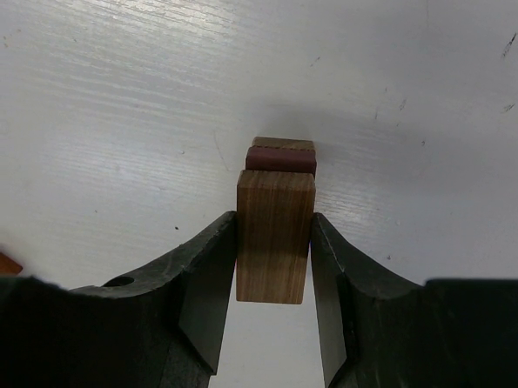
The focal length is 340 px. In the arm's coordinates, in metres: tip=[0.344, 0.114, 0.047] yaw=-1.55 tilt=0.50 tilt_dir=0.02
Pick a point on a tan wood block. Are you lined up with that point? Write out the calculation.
Tan wood block: pixel (273, 232)
Going straight down, the gripper lands at: (272, 220)
Offset right in the picture ≈ 0.001 m
Offset up in the picture ≈ -0.001 m
Picture right, in the arm's axes = (cos(yaw), sin(yaw)) = (cos(-1.55), sin(-1.55)) = (0.021, -1.000)
Picture up, in the arm's axes = (-sin(yaw), cos(yaw)) = (1.000, 0.021)
Move = offset right * picture right + offset up * picture up = 0.001 * (0.021, -1.000) + (-0.001) * (1.000, 0.021) = (-0.001, -0.001) m
Goal = tip + move = (0.344, 0.114) + (-0.001, -0.001) = (0.343, 0.113) m
Distance to move = sqrt((-0.001)^2 + (-0.001)^2) = 0.001 m
Lined up (within 0.02 m)? 0.001 < 0.02, so yes
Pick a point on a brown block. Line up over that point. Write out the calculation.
Brown block: pixel (283, 142)
Going straight down, the gripper lands at: (272, 220)
Offset right in the picture ≈ 0.005 m
Offset up in the picture ≈ 0.028 m
Picture right, in the arm's axes = (cos(yaw), sin(yaw)) = (cos(-1.55), sin(-1.55)) = (0.021, -1.000)
Picture up, in the arm's axes = (-sin(yaw), cos(yaw)) = (1.000, 0.021)
Move = offset right * picture right + offset up * picture up = 0.005 * (0.021, -1.000) + 0.028 * (1.000, 0.021) = (0.028, -0.004) m
Goal = tip + move = (0.344, 0.114) + (0.028, -0.004) = (0.372, 0.110) m
Distance to move = sqrt(0.028^2 + (-0.004)^2) = 0.028 m
Lined up before moving (within 0.02 m)? 0.028 >= 0.02, so no
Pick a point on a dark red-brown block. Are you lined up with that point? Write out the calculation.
Dark red-brown block: pixel (280, 159)
Going straight down, the gripper lands at: (272, 220)
Offset right in the picture ≈ 0.004 m
Offset up in the picture ≈ 0.025 m
Picture right, in the arm's axes = (cos(yaw), sin(yaw)) = (cos(-1.55), sin(-1.55)) = (0.021, -1.000)
Picture up, in the arm's axes = (-sin(yaw), cos(yaw)) = (1.000, 0.021)
Move = offset right * picture right + offset up * picture up = 0.004 * (0.021, -1.000) + 0.025 * (1.000, 0.021) = (0.025, -0.003) m
Goal = tip + move = (0.344, 0.114) + (0.025, -0.003) = (0.369, 0.111) m
Distance to move = sqrt(0.025^2 + (-0.003)^2) = 0.025 m
Lined up (within 0.02 m)? 0.025 >= 0.02, so no
